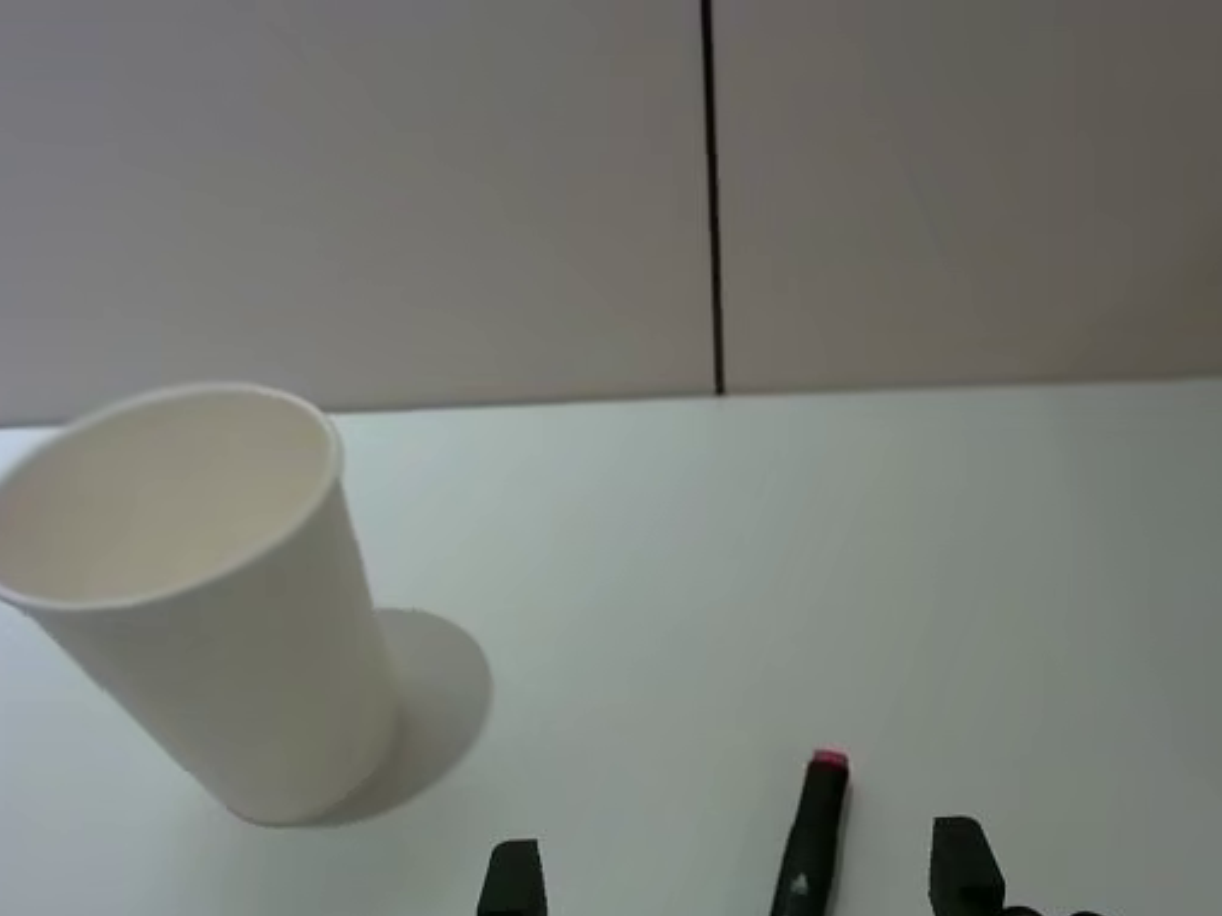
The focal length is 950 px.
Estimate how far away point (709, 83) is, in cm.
36.0
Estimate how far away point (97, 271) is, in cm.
40.2
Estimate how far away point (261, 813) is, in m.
0.305
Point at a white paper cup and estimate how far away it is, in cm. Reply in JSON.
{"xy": [206, 601], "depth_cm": 23.0}
